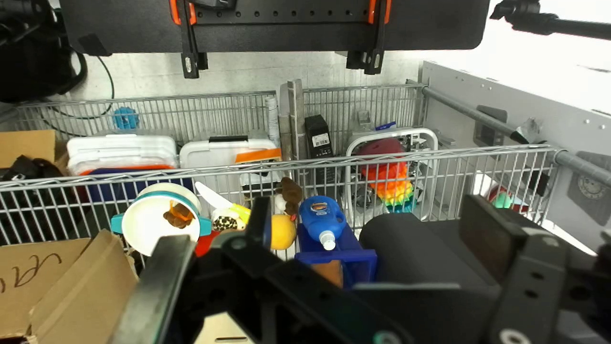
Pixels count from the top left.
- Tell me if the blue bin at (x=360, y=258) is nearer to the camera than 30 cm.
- No
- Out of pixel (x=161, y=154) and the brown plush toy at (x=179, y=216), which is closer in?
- The brown plush toy at (x=179, y=216)
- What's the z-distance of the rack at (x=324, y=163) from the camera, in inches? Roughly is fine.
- About 25 in
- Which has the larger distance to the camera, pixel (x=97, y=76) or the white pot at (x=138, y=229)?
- Pixel (x=97, y=76)
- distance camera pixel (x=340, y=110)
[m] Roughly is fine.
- About 1.25 m
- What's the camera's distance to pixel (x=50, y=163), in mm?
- About 935 mm
